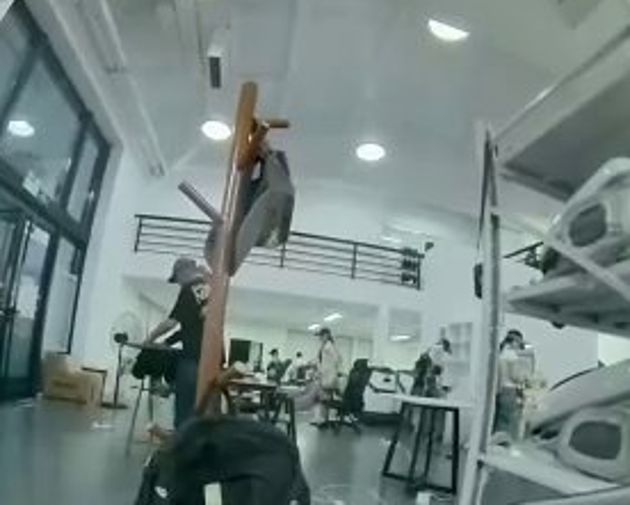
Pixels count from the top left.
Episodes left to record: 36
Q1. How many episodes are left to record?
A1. 36 episodes

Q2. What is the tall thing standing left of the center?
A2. It is a wooden coat rack with pegs.

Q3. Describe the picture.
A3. A low, tilted view of a large white room shows a wooden stand with things hanging on it, a metal shelf on the right, and several people around tables under a railed upper level.

Q4. is the camera less than 13 metres away from point (382, 291)
Answer yes or no.
A4. Yes

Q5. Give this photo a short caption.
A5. People at work in a bright, high-ceilinged room

Q6. Give me the depth of point (42, 460). (Unit: metres) A rough figure will do.
A6. 1.7 metres

